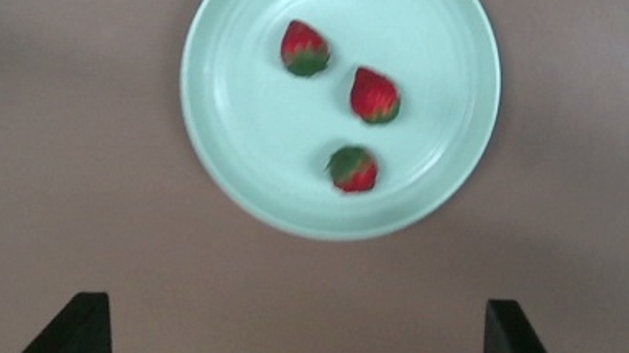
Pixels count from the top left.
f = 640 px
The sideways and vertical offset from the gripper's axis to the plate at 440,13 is 0.075 metres right and 0.092 metres up.
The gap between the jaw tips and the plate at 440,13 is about 0.278 metres.
